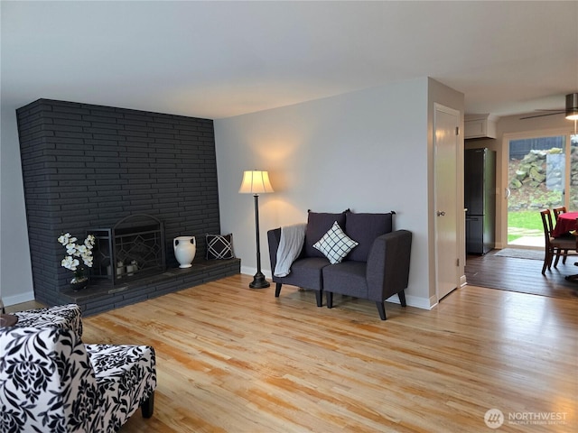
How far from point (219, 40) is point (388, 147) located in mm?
2171

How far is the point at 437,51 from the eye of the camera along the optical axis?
2.91 meters

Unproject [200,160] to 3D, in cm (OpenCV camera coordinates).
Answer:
(-133, -85, 559)

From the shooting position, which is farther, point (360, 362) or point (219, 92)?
point (219, 92)

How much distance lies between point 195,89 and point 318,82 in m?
1.26

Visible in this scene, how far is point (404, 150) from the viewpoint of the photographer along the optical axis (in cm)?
388

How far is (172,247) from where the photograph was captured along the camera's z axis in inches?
205

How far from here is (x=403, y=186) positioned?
3.92m

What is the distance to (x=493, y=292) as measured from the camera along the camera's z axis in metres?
4.25

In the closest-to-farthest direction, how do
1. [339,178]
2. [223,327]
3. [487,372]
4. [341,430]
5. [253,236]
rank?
[341,430] → [487,372] → [223,327] → [339,178] → [253,236]

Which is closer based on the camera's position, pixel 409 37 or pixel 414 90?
pixel 409 37

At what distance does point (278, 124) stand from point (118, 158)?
207cm

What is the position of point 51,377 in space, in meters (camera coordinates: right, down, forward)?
(-0.91, 0.62, 1.42)

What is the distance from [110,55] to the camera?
109 inches

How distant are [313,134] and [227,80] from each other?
143 cm

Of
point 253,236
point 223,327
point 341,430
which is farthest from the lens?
point 253,236

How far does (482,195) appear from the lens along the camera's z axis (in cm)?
632

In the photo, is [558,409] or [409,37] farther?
[409,37]

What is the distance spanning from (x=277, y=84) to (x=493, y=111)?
4.03 m

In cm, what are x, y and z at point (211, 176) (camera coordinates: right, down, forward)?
(-120, -62, 577)

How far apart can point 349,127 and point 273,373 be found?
2804mm

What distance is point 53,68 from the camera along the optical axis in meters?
3.02

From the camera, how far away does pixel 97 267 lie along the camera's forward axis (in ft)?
14.7
